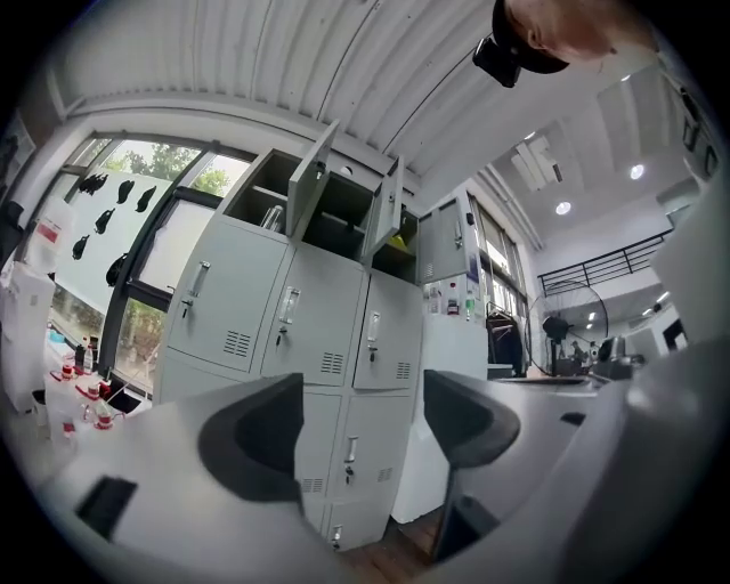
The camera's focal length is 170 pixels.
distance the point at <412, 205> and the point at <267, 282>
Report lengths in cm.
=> 166.1cm
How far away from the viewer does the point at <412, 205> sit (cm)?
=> 166.7cm
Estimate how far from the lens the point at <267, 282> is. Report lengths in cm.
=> 47.9cm
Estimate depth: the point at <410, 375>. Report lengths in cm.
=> 63.0cm
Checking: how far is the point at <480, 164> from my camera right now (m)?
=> 1.144m
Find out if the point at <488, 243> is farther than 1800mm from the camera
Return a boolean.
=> true
